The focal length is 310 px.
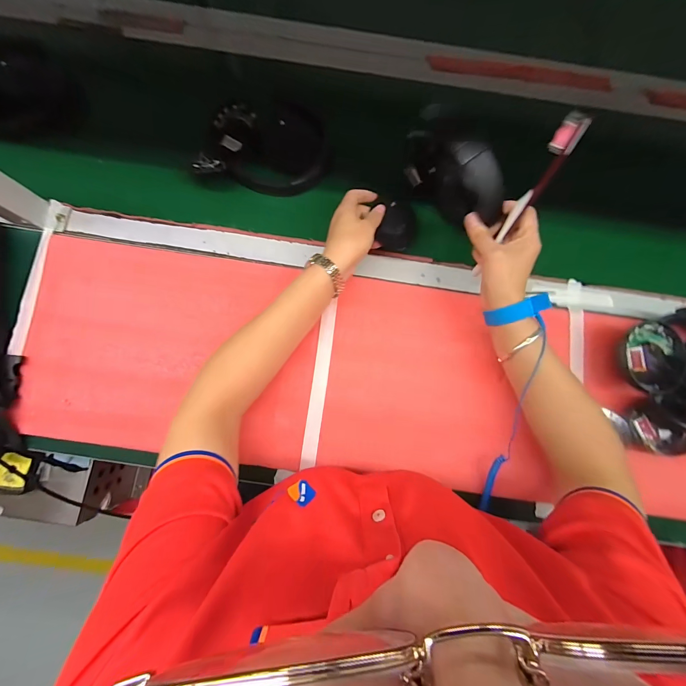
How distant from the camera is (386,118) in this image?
0.418 metres

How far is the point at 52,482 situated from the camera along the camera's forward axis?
566 mm

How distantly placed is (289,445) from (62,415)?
1.002 ft

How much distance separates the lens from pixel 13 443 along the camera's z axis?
40.3 centimetres

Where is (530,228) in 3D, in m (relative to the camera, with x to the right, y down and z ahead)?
(0.209, -0.127, 0.345)

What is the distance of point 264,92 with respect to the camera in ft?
1.496

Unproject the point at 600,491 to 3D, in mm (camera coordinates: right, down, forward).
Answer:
(250, 144, 301)

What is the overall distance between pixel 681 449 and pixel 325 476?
44.1 cm

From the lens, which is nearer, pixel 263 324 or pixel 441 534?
pixel 441 534

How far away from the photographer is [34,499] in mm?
553

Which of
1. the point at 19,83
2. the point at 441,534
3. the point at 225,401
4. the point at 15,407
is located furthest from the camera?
the point at 19,83

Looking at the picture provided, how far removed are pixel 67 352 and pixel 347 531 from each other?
1.434ft

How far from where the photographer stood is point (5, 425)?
40.2 centimetres

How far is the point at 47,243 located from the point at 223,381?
0.373m

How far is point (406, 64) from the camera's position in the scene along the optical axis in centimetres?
51.9

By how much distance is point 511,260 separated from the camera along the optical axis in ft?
1.133

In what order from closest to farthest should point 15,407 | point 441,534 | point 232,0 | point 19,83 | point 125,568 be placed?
point 125,568 → point 441,534 → point 15,407 → point 19,83 → point 232,0

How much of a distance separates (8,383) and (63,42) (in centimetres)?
48.8

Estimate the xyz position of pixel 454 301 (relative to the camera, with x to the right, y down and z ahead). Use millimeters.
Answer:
(152, -57, 422)

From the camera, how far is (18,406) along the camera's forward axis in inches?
16.05

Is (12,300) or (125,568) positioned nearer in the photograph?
(125,568)

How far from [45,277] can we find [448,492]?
586mm

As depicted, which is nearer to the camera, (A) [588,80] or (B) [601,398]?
(B) [601,398]
